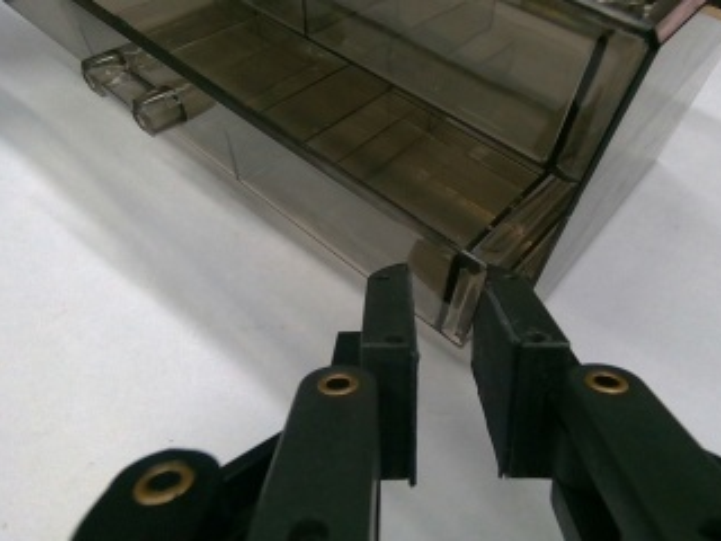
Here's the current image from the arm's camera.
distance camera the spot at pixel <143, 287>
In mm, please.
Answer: 168 mm
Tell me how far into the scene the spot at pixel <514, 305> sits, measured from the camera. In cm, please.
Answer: 8.2 cm
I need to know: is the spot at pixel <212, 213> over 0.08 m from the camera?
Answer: yes
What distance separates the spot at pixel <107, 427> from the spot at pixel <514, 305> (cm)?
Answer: 11.8 cm
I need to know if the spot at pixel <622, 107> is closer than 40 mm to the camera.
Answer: no
